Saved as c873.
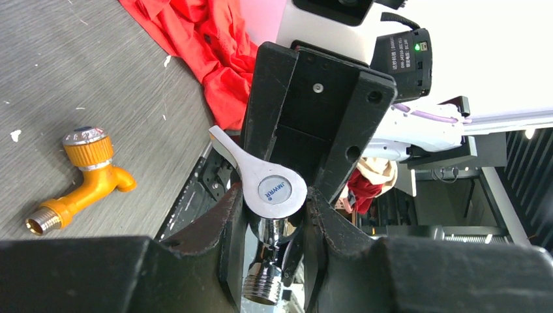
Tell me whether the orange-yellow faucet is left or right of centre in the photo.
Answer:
left
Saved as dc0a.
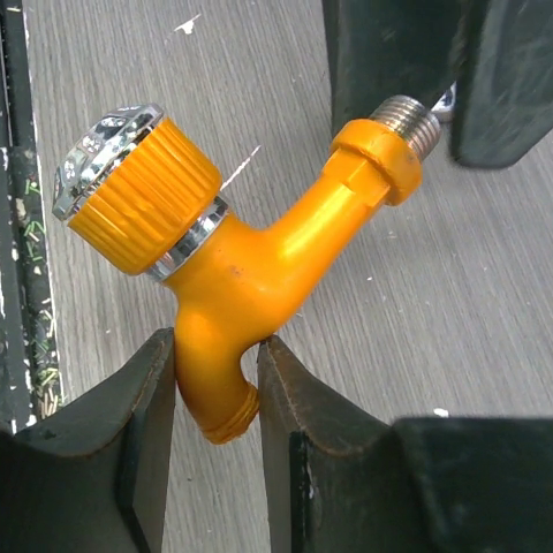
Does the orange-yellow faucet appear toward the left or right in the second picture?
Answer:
left
